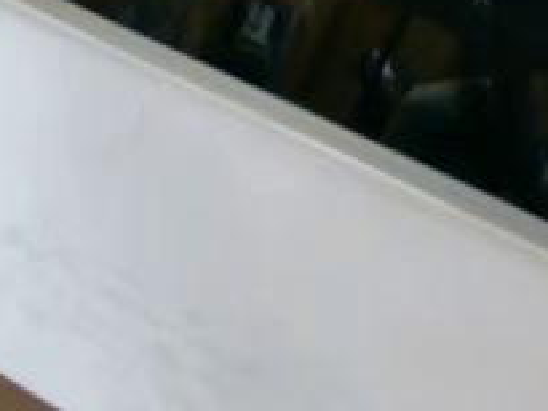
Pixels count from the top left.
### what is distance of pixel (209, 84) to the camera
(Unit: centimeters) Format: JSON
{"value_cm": 81.6}

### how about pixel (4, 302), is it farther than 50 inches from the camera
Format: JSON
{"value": false}

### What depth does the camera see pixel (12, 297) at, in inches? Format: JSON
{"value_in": 34.2}

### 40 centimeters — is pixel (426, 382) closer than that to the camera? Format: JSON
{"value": false}

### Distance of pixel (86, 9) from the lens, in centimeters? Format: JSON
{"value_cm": 86.3}

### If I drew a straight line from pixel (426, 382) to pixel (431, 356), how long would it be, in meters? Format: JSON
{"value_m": 0.025}

